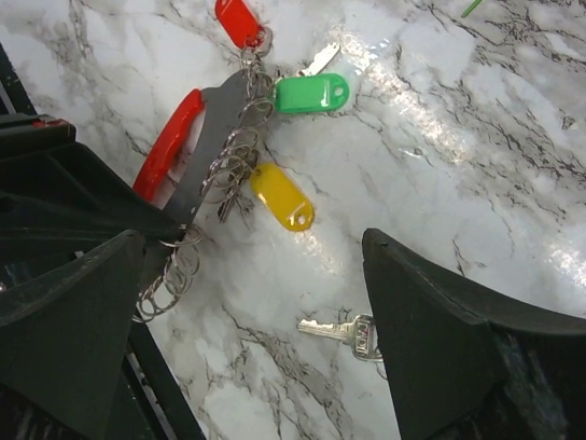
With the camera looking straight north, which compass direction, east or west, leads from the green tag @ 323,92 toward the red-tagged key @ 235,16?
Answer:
West.
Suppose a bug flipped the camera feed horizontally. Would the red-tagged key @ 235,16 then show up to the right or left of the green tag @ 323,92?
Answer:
Right.
